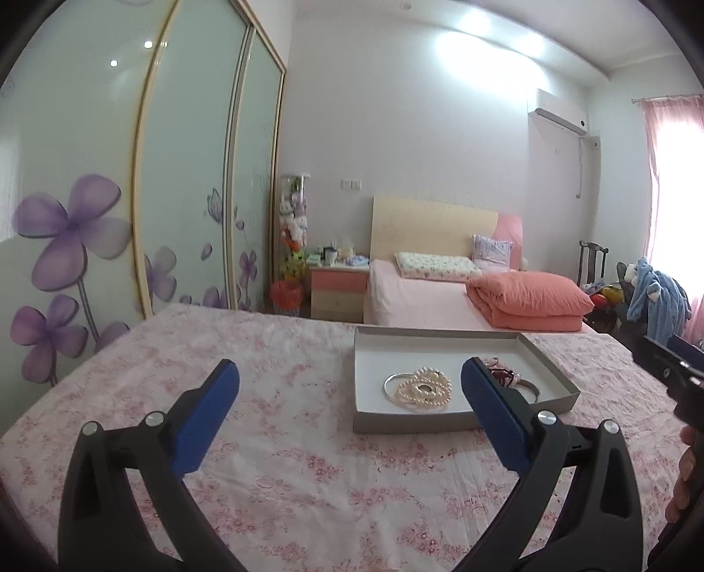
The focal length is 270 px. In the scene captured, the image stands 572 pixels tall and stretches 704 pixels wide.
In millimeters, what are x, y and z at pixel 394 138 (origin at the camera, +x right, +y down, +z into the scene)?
(385, -1307, 2110)

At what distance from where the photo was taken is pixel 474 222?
2236 millimetres

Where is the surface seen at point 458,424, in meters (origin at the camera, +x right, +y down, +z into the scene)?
(0.122, 0.156, 0.261)

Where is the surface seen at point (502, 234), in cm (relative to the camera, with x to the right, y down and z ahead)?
(142.9, -50.0, 224.4)

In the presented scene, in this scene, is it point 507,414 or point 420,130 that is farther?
point 420,130

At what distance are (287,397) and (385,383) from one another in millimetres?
132

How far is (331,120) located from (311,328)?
2.20m

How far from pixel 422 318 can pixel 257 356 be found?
3.466ft

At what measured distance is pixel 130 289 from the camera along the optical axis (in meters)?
0.70

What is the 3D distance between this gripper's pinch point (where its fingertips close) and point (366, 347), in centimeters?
31.9

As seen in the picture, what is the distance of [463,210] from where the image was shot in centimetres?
221.9

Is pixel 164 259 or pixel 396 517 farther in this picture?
pixel 164 259

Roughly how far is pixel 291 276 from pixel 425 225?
1.23 meters

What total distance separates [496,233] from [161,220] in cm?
254.7

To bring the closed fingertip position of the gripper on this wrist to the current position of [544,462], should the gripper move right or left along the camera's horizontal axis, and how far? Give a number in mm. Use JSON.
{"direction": "right", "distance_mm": 49}

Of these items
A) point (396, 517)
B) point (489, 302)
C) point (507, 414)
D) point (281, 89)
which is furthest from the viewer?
point (281, 89)

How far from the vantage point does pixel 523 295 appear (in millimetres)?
1179

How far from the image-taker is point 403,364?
0.40 meters

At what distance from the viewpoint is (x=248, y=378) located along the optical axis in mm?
342

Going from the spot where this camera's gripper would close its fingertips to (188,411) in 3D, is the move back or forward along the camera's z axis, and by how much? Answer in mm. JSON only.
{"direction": "back", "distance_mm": 64}

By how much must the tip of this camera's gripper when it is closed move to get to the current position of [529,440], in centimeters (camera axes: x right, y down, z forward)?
(5.1, 0.9, -7.5)

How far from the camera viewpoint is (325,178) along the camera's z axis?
2230mm

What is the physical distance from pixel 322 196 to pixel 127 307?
74.10 inches

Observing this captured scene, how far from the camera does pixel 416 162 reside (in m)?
2.17

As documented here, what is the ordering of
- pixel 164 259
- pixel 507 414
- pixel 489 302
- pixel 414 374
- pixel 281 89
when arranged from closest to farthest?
pixel 507 414 < pixel 414 374 < pixel 164 259 < pixel 489 302 < pixel 281 89

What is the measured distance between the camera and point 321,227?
2353mm

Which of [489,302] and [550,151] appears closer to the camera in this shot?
[489,302]
